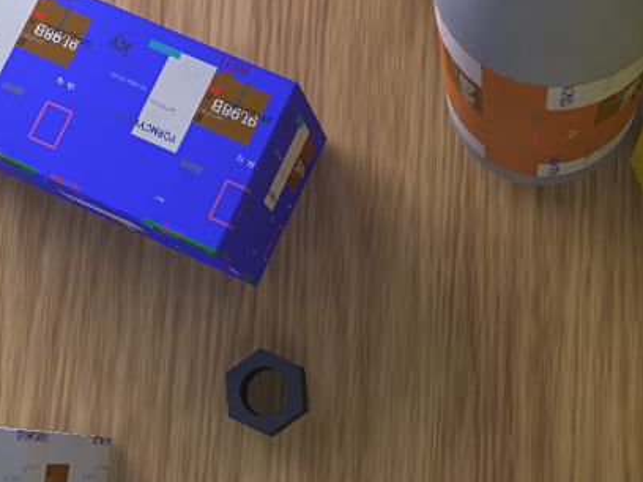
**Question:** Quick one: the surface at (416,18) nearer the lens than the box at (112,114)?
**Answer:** No.

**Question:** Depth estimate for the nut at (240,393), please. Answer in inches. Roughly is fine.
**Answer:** Around 18 inches.

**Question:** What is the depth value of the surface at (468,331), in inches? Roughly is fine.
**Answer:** Around 18 inches.

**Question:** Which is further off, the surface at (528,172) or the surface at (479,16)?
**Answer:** The surface at (528,172).

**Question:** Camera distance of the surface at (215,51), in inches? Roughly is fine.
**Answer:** Around 16 inches.

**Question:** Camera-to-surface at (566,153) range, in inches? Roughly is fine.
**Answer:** Around 16 inches.

